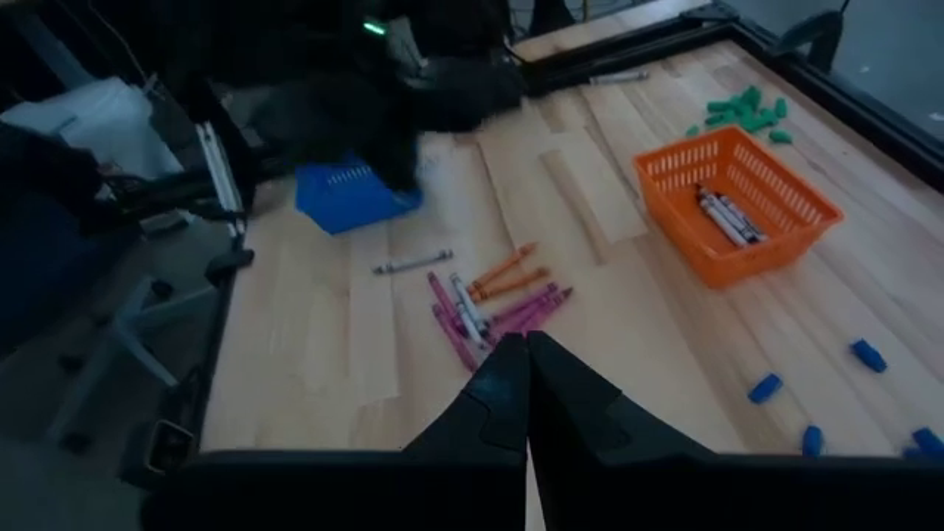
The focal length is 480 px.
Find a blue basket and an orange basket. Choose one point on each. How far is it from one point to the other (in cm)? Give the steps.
Blue basket: at (345, 199), depth ≈ 55.7 cm
Orange basket: at (719, 161), depth ≈ 49.7 cm
Difference in the image plane ≈ 40.4 cm
Depth difference = 55.7 - 49.7 = 6.0 cm
Straight-line distance = sqrt(difference in the image plane^2 + depth difference^2) = sqrt(40.4^2 + 6.0^2) = 40.8 cm
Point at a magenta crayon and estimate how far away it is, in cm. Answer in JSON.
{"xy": [466, 359], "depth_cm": 43.2}
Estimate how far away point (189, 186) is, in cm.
72.0
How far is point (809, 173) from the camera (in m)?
0.49
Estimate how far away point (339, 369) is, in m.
0.46
